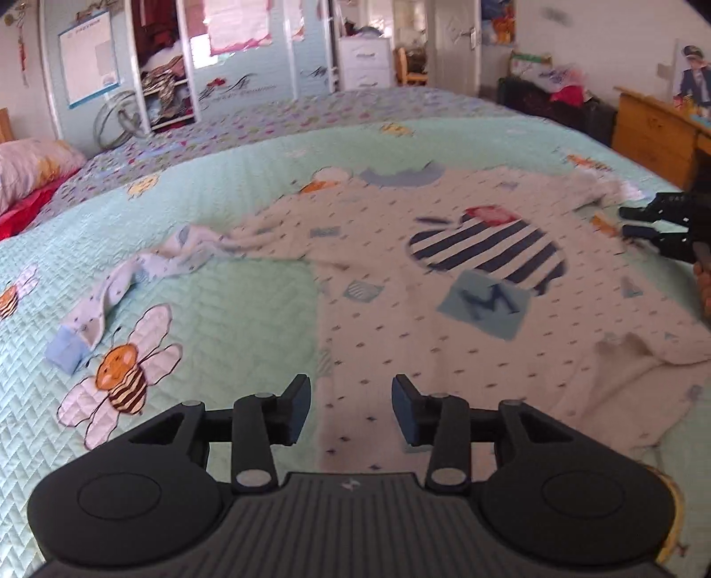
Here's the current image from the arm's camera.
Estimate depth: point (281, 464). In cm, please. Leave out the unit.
16.8

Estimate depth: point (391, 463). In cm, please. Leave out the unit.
16.3

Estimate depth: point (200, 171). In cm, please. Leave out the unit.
57.8

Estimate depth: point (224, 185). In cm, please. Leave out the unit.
49.5

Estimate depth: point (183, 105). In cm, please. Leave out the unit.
180.1

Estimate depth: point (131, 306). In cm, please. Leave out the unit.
28.2

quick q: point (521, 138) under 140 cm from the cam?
Yes

